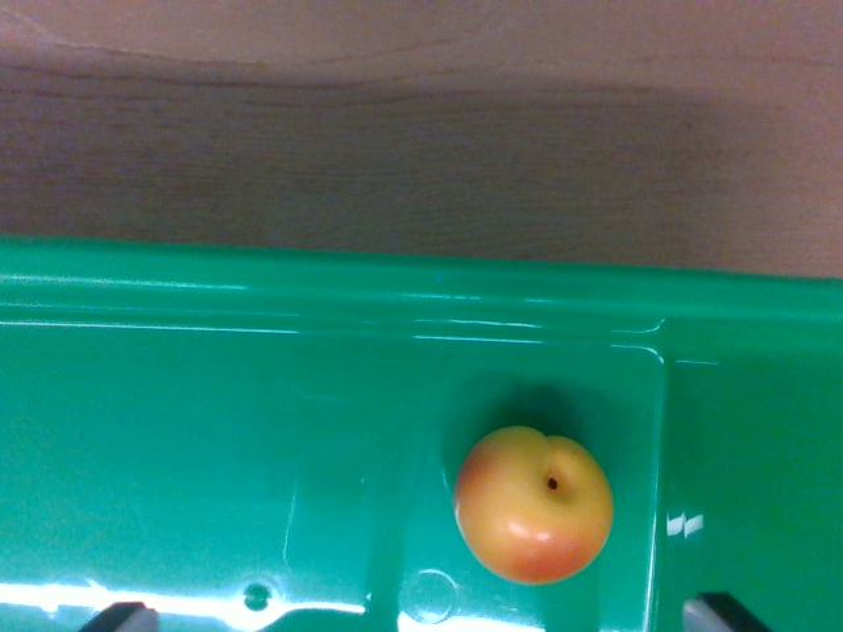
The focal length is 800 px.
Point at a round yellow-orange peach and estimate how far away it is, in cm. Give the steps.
Pixel: (534, 503)
Edges: (456, 484), (610, 530)
Span in pixels = √((610 - 456)² + (530 - 484)²) = 161 px
Actual span ≈ 6.1 cm
Distance = focal length · actual span / span in pixels = 800 · 6.1 / 161 = 30.3 cm
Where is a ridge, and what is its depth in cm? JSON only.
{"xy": [656, 474], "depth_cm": 35.6}
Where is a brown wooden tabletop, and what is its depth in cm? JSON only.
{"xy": [397, 145], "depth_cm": 33.6}
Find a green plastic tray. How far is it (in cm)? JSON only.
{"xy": [199, 435], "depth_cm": 33.7}
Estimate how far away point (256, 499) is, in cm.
34.2
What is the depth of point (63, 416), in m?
0.331
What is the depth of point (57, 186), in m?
0.326
